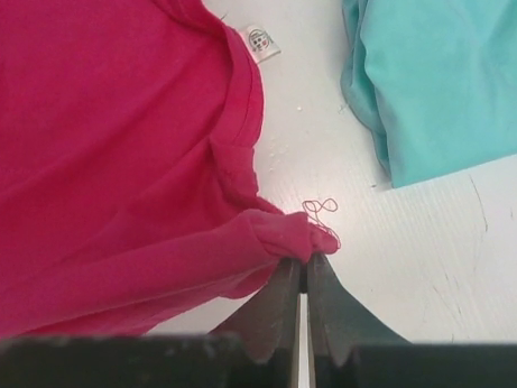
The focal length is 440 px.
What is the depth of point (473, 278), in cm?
36.3
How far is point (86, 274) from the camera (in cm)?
25.9
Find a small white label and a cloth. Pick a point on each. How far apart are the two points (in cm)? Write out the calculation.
Small white label: at (262, 47), depth ~ 33.7 cm
Cloth: at (459, 77), depth ~ 33.0 cm
Offset in the image plane ~ 15.1 cm
Depth offset = 33.7 - 33.0 = 0.7 cm
Straight-line distance = sqrt(offset in the image plane**2 + depth offset**2) = sqrt(15.1**2 + 0.7**2) = 15.1 cm
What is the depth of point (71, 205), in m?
0.289
